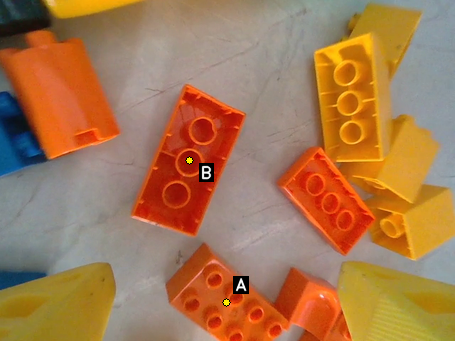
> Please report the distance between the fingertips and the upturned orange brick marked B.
5.8 cm
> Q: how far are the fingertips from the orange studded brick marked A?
6.0 cm
